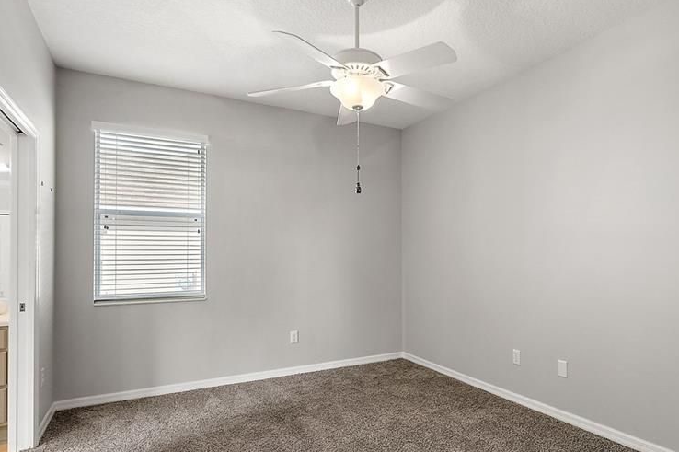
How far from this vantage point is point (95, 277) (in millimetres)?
3840

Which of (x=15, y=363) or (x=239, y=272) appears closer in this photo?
(x=15, y=363)

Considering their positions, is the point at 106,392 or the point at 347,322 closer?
the point at 106,392

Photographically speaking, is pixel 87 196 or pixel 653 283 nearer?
pixel 653 283

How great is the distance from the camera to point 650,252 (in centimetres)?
257

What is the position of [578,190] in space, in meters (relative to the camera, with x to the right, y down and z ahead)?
(1.67, -0.25, 3.05)

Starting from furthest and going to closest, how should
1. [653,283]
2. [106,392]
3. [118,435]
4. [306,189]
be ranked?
[306,189], [106,392], [118,435], [653,283]

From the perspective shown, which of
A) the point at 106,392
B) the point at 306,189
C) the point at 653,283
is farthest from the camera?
the point at 306,189

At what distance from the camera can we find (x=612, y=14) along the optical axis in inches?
107

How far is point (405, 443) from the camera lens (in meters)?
2.78

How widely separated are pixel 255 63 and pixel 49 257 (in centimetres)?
204

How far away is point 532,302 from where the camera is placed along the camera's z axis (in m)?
3.40

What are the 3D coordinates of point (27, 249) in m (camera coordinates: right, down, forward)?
(-1.89, 0.15, 2.96)

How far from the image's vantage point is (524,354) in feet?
11.3

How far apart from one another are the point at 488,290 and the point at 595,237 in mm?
1158

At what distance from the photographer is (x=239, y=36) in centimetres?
313

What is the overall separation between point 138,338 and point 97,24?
93.4 inches

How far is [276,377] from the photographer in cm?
435

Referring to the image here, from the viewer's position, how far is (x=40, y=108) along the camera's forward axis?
3164 mm

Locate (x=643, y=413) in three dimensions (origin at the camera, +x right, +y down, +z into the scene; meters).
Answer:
(1.85, 1.14, 2.54)

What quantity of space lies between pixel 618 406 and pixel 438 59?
2.40m

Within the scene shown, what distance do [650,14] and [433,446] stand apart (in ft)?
9.62

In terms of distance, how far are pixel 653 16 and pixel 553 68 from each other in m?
0.75
